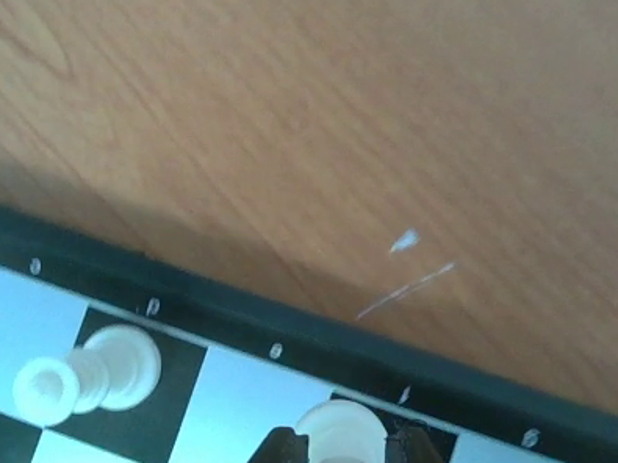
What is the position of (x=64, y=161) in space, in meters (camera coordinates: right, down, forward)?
(-0.068, -0.019, 0.174)

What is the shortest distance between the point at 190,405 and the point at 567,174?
0.114 m

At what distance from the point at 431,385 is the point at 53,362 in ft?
0.268

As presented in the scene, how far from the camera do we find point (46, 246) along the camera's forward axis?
0.507ft

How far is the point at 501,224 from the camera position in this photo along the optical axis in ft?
0.531

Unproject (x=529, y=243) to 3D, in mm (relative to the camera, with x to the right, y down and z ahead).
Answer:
(59, 3, 160)

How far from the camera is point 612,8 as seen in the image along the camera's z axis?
0.165 m

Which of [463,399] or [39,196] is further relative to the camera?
[39,196]

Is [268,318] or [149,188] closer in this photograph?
[268,318]

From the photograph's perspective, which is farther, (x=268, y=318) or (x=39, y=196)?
(x=39, y=196)

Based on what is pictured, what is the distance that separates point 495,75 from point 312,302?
8.0 centimetres

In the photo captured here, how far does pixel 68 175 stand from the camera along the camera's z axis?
17.4cm

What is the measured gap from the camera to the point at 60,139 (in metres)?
0.175

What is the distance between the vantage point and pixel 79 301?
15.2cm

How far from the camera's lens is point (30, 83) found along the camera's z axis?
178 mm

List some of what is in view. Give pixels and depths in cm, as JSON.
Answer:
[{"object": "board", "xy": [499, 410], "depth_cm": 14.0}]

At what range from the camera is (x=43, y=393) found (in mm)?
110
